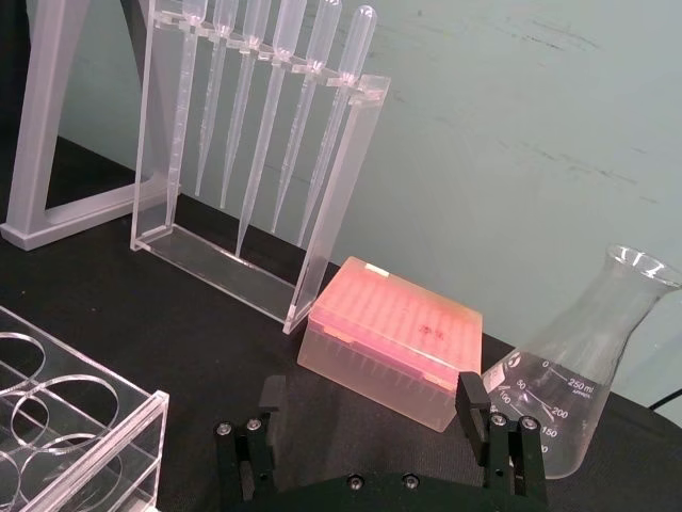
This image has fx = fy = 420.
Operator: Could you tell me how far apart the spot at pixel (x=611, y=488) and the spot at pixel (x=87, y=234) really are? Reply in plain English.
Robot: approx 442 mm
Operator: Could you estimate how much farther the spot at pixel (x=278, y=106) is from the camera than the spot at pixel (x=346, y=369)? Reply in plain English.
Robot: 400 mm behind.
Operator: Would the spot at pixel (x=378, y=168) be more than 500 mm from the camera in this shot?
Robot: yes
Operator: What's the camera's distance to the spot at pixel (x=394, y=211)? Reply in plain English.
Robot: Roughly 701 mm.
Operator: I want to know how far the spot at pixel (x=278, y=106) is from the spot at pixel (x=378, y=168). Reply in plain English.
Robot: About 194 mm apart.
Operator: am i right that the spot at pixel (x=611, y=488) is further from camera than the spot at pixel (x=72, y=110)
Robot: no
